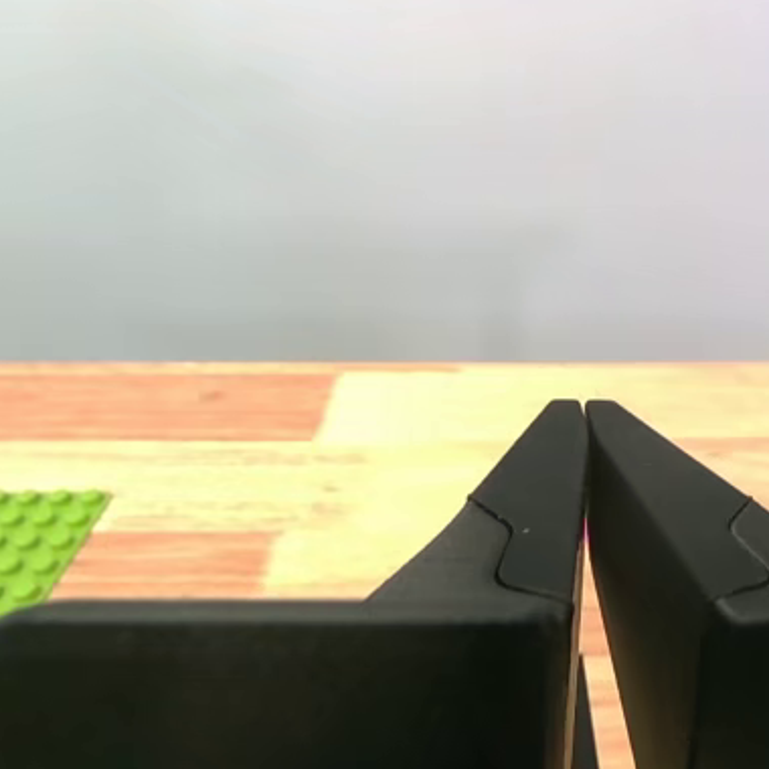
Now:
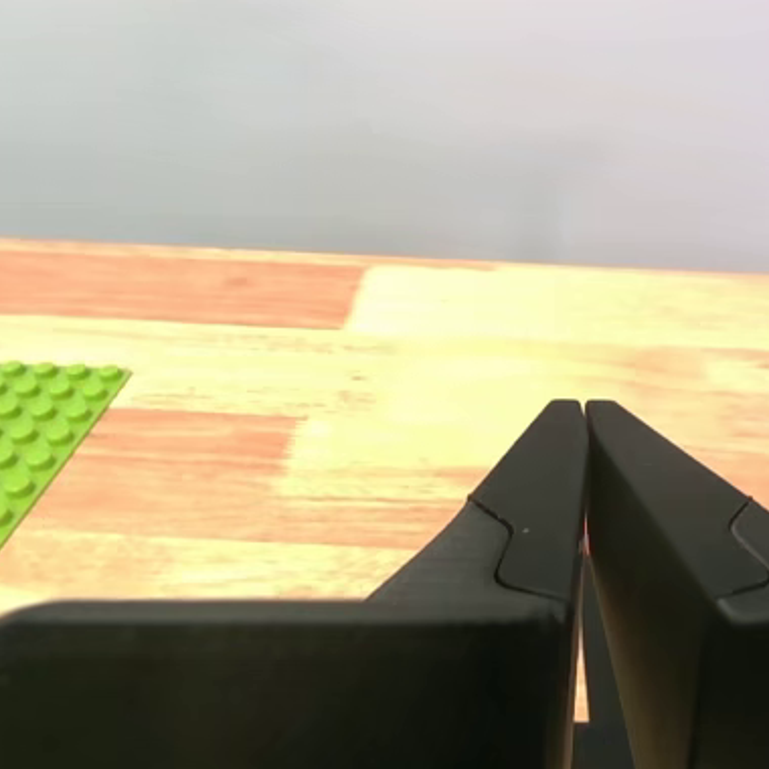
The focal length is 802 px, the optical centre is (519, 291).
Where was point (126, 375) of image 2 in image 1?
[107, 498]
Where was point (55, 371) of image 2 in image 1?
[38, 498]
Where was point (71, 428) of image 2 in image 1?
[55, 556]
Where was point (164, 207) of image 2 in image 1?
[138, 306]
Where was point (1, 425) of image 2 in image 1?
out of view
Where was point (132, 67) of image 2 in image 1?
[105, 174]
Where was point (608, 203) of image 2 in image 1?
[572, 283]
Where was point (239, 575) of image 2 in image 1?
hidden
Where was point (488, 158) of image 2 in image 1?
[454, 246]
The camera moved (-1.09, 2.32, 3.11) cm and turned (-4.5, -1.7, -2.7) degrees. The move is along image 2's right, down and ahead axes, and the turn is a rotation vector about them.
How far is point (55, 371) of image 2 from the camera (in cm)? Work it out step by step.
Same point in image 1: (38, 498)
Lens distortion: small
With the camera's turn undone = (38, 498) rotated by (4.5, 1.7, 2.7) degrees = (70, 408)
Parallax in y = 408 - 371 = 37 px
Pixels from centre = 408 - 291 = 117 px
Depth = (focal length * move down - pixels from centre * move ahead) / parallax = (802 * 2.32 - 117 * 3.11) / 37 = (1860.64 - 363.87) / 37 = 1496.77 / 37 = 40.5 cm
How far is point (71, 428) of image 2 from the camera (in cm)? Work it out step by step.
Same point in image 1: (55, 556)
Lens distortion: small
With the camera's turn undone = (55, 556) rotated by (4.5, 1.7, 2.7) degrees = (86, 464)
Parallax in y = 464 - 428 = 36 px
Pixels from centre = 464 - 291 = 173 px
Depth = (focal length * move down - pixels from centre * move ahead) / parallax = (802 * 2.32 - 173 * 3.11) / 36 = (1860.64 - 538.03) / 36 = 1322.61 / 36 = 36.7 cm
